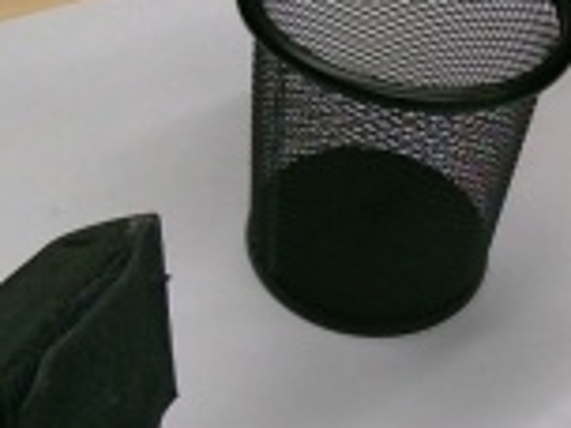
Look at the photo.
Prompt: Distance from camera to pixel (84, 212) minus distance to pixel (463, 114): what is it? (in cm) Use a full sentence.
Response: Pixel (84, 212) sits deeper in the scene than pixel (463, 114), by 10.4 centimetres.

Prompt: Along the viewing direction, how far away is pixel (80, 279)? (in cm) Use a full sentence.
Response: The camera is separated from pixel (80, 279) by 8.7 centimetres.

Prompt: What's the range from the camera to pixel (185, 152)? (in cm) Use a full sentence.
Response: The estimated depth of pixel (185, 152) from the camera is 31.5 centimetres.

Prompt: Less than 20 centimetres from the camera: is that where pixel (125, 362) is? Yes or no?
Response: Yes

